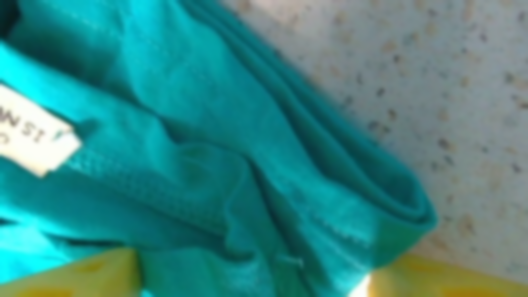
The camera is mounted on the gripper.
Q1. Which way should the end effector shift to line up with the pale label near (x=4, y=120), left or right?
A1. Left.

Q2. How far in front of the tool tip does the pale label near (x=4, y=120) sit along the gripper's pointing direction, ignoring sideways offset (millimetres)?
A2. 11 mm.

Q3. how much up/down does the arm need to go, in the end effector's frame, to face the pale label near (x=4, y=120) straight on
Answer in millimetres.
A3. Up: 35 mm.

